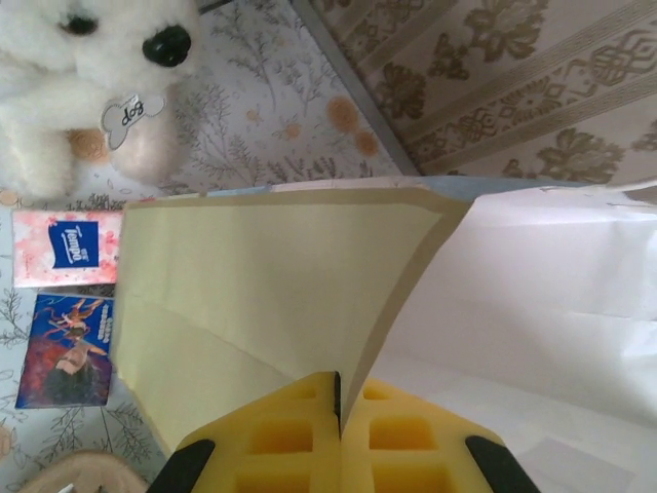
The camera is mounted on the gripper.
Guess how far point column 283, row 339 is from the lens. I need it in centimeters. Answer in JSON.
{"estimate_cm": 11}
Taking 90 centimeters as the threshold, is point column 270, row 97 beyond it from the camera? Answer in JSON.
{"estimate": false}
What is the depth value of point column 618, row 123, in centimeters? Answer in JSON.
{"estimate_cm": 32}
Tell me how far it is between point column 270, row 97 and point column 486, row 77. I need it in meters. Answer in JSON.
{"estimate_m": 0.21}
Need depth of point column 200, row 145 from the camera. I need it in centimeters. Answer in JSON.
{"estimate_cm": 35}
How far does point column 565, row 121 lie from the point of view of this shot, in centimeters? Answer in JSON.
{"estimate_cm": 35}
